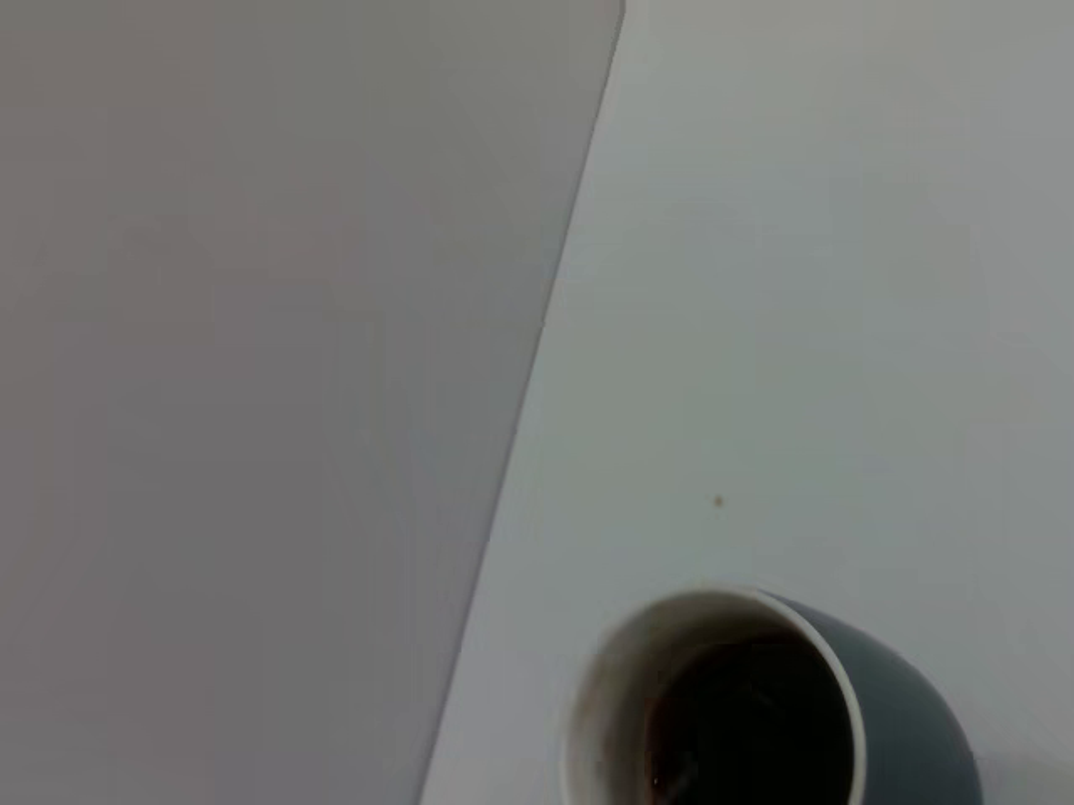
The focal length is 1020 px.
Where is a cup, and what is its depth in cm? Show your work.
Pixel: (729, 695)
Edges: (576, 696), (940, 696)
Apparent size = 940 - 576 = 364 px
True size ≈ 10.5 cm
Depth = focal length × true size / apparent size = 1020 × 10.5 / 364 = 29.4 cm
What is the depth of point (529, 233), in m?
0.463
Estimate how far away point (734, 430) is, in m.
0.380
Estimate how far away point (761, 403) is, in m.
0.378
